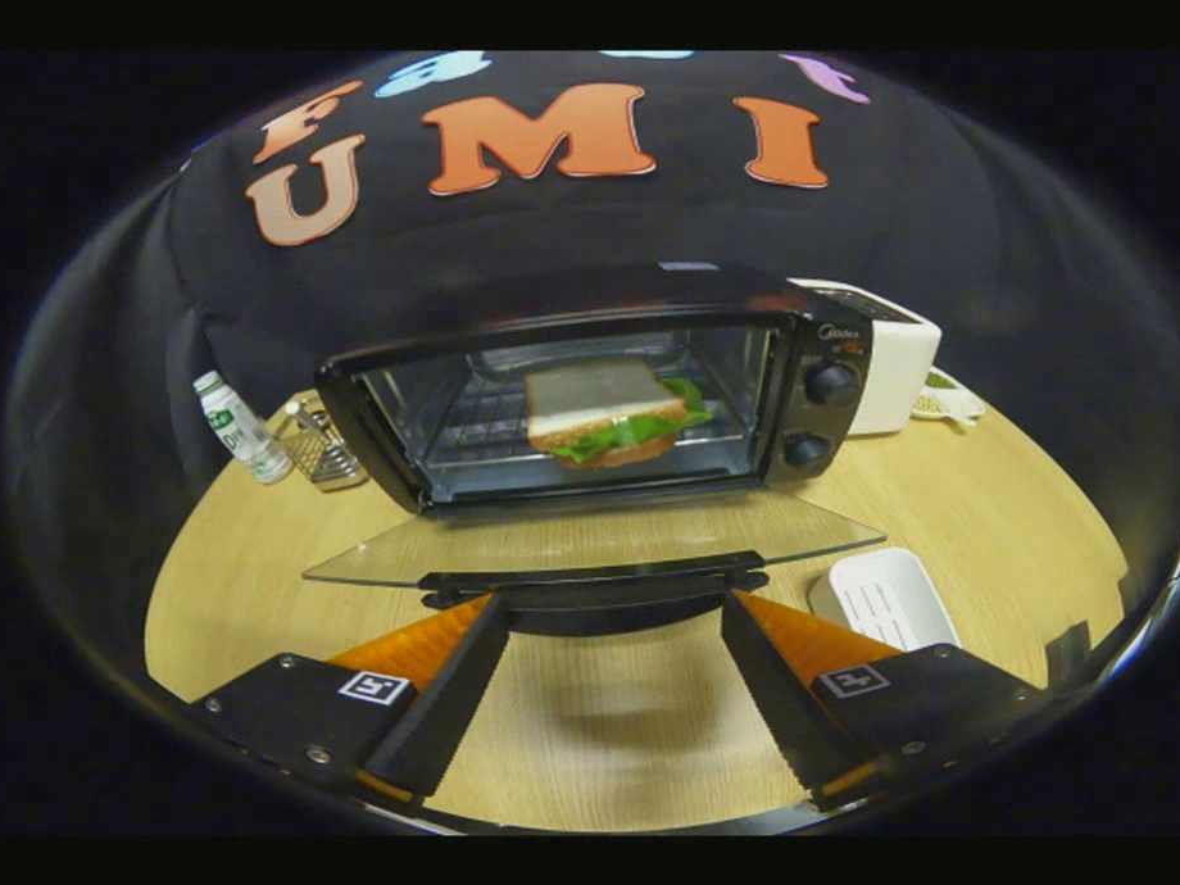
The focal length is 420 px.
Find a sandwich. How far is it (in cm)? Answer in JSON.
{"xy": [609, 413], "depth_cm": 29.8}
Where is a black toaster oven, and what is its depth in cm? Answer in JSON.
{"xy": [649, 381], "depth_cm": 33.3}
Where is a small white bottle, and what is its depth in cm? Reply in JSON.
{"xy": [262, 452], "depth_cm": 45.1}
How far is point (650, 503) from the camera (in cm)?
36.0
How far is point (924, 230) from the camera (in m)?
0.50
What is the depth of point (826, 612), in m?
0.24
